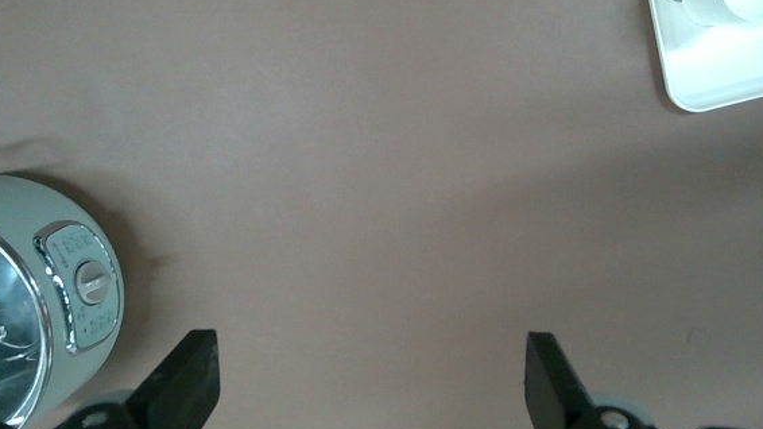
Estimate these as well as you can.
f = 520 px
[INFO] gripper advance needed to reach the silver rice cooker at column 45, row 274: 0.272 meters
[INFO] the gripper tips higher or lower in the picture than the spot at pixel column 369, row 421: higher
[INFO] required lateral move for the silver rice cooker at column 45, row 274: left
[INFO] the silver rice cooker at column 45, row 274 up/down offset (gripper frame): down: 0.057 meters
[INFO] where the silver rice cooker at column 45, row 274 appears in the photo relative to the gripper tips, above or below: above
